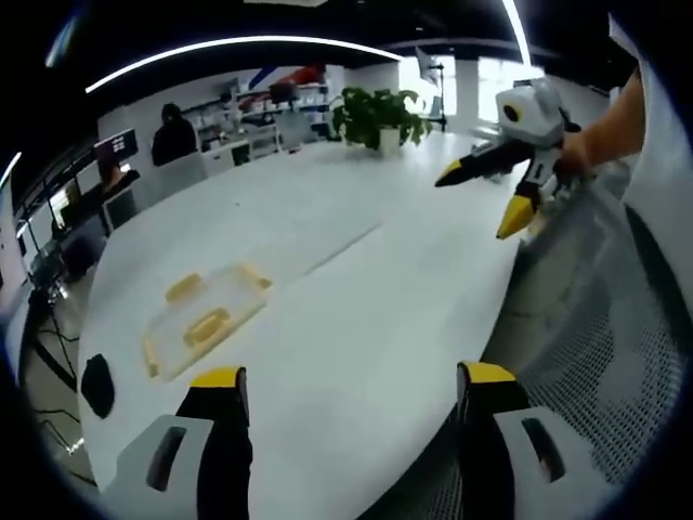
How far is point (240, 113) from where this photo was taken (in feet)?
11.708

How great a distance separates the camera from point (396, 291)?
0.262m

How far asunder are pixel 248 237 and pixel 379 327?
0.290 metres

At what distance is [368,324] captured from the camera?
22.9 cm

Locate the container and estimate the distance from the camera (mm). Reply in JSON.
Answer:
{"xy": [206, 320], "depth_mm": 196}

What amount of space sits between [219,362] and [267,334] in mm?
64

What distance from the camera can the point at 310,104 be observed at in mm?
4634

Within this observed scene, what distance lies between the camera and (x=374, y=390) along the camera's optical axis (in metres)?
0.172

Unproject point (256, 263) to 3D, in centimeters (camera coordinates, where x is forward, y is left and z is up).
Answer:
(32.1, 14.3, -0.4)

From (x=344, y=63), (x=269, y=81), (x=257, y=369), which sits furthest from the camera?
(x=344, y=63)

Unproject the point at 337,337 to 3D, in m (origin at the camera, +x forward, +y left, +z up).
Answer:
(0.218, 0.015, -0.075)

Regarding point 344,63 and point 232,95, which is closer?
point 232,95

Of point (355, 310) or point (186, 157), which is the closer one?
point (355, 310)

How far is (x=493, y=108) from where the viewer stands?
3602mm

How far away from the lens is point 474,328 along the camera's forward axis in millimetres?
210

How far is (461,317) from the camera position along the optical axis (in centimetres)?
22.3

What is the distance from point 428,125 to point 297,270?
2.630 feet

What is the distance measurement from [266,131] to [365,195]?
2.951m
